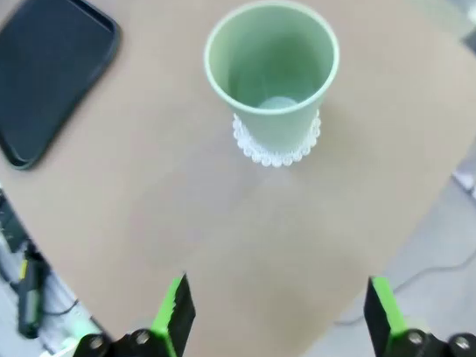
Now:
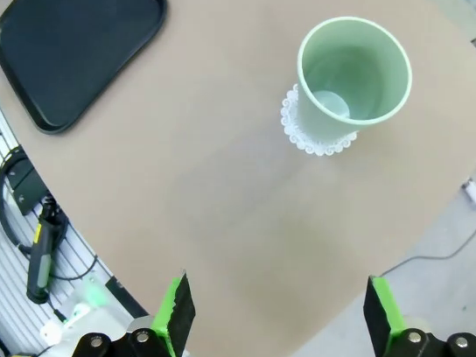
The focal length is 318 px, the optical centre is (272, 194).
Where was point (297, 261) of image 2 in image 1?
[264, 283]
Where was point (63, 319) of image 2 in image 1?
[53, 353]
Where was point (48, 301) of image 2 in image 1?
[38, 336]
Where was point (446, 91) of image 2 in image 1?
[416, 80]
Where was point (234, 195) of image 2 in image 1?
[191, 217]
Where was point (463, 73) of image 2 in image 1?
[434, 58]
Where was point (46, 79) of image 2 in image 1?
[17, 116]
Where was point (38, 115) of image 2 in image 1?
[10, 153]
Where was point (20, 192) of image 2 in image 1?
[9, 230]
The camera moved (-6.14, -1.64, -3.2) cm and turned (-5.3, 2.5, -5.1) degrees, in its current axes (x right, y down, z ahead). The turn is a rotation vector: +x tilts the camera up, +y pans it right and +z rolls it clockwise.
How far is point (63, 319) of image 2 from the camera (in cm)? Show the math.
In image 1: (53, 353)
Lens distortion: too large to triangulate
Estimated depth ≈ 48.8 cm
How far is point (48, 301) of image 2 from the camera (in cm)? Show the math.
In image 1: (38, 336)
Lens distortion: too large to triangulate
Estimated depth ≈ 51.3 cm
